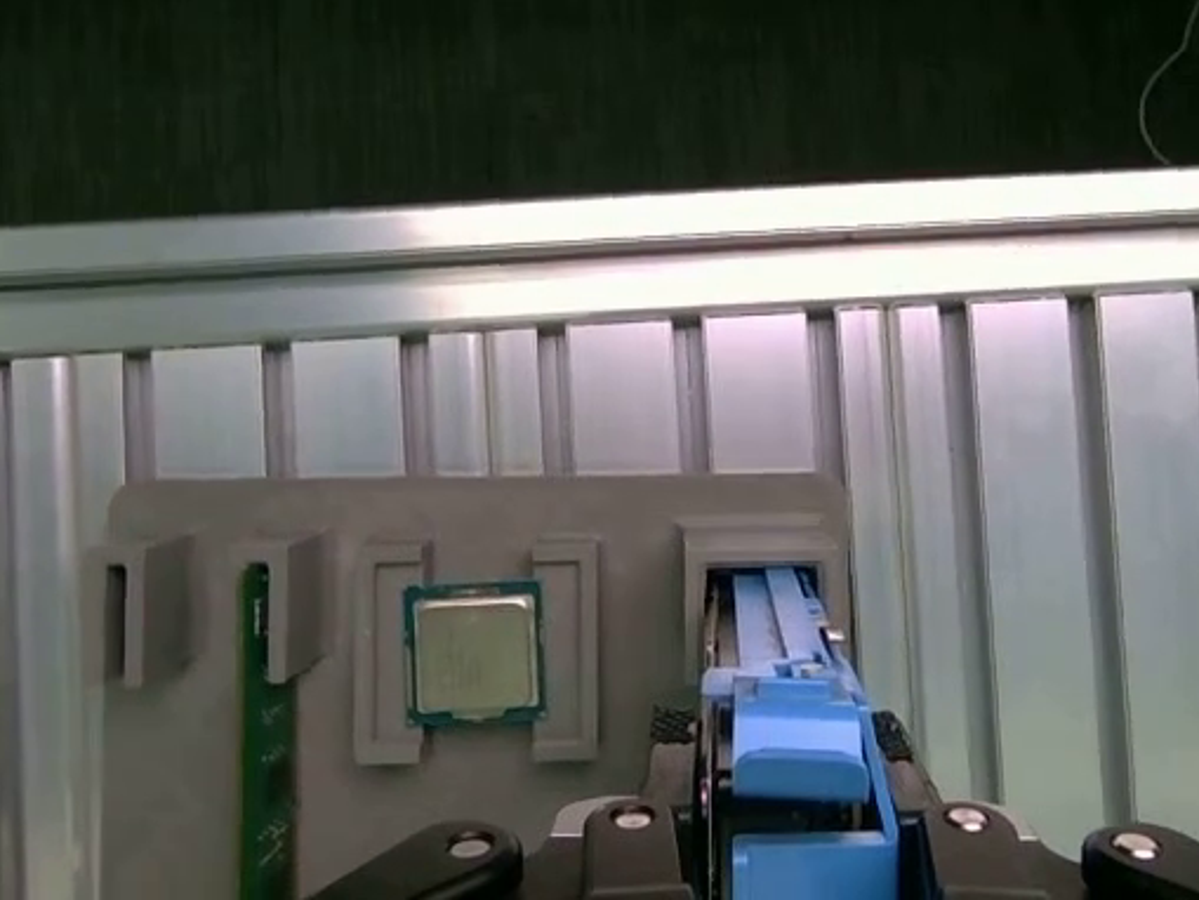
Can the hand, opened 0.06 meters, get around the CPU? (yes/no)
Yes.

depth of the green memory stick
From where the picture was taken, the green memory stick is about 0.240 meters away.

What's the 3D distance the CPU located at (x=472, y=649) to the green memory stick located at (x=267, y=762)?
The Euclidean distance from the CPU to the green memory stick measures 0.059 meters.

